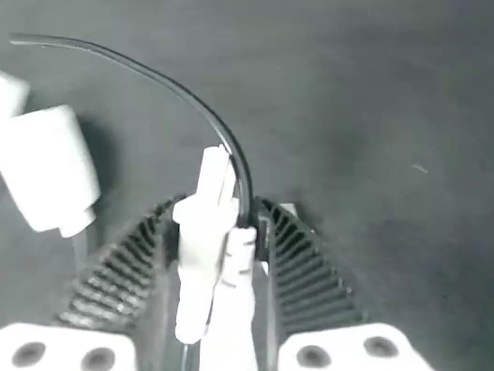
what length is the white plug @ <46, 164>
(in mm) 60
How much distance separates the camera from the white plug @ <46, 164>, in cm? 18.5
